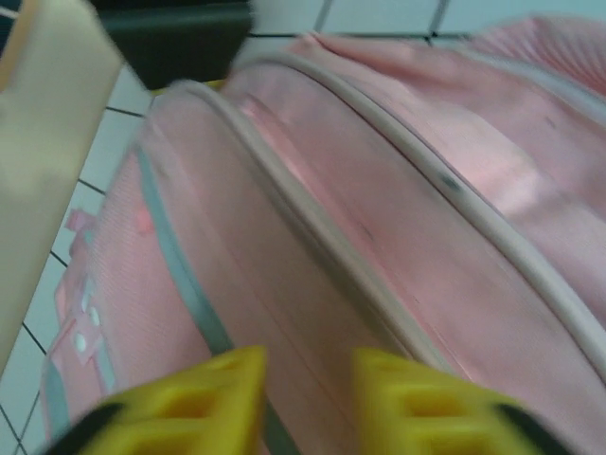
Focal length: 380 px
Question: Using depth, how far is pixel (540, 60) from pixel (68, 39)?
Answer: About 490 mm

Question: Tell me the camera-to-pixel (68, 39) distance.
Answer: About 433 mm

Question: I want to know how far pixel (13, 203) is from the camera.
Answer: About 442 mm

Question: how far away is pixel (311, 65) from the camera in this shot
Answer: About 142 mm

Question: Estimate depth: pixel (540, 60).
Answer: About 146 mm

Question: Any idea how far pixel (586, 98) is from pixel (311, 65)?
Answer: About 95 mm

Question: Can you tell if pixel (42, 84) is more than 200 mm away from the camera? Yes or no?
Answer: Yes

